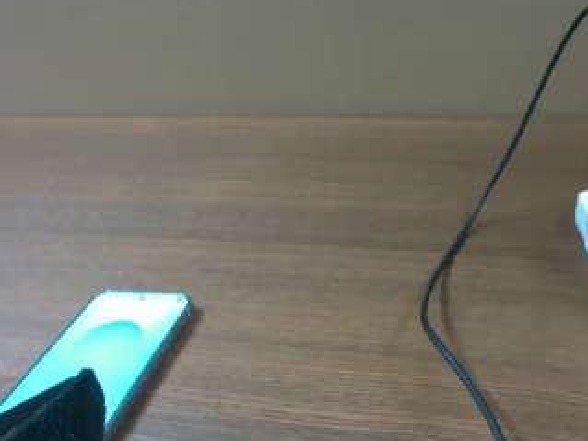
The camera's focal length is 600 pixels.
Measured from the camera, the spot at pixel [360, 417] is 30.3 centimetres away.
The estimated depth of the spot at pixel [211, 154] from the camera is 59.5 centimetres.
The z-distance from the camera to the spot at pixel [533, 76] is 55.3 centimetres.
The extra depth of the spot at pixel [474, 135] over the spot at pixel [205, 227] is 7.4 centimetres.
Straight-line distance, the spot at pixel [150, 178] to the spot at pixel [474, 135]: 30.5 centimetres.
The distance between the camera and the spot at pixel [150, 178] comes out to 56.9 centimetres.
Measured from the camera, the spot at pixel [83, 250] is 48.1 centimetres away.
The spot at pixel [211, 154] lies at a distance from the spot at pixel [533, 76] of about 32.4 centimetres.
